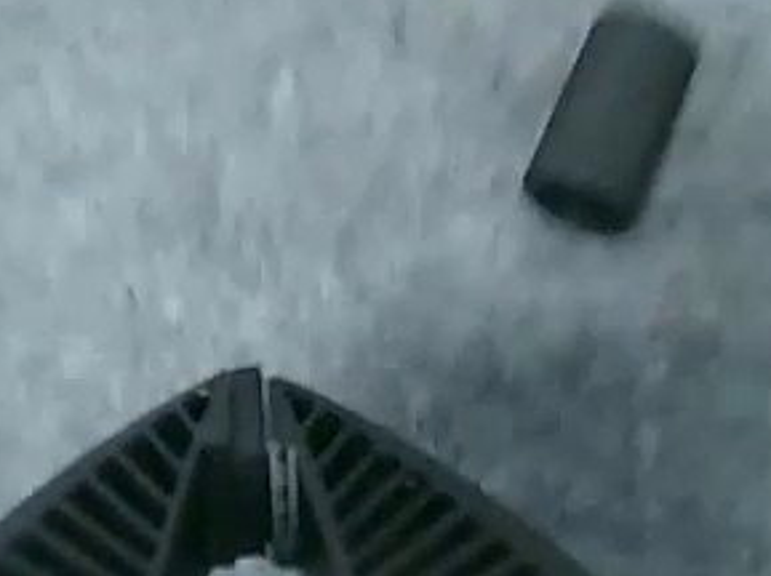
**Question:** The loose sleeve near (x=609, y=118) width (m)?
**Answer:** About 0.018 m

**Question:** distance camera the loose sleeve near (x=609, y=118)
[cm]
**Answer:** About 18.2 cm

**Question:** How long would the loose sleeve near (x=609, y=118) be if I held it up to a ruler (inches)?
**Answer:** About 1.4 in

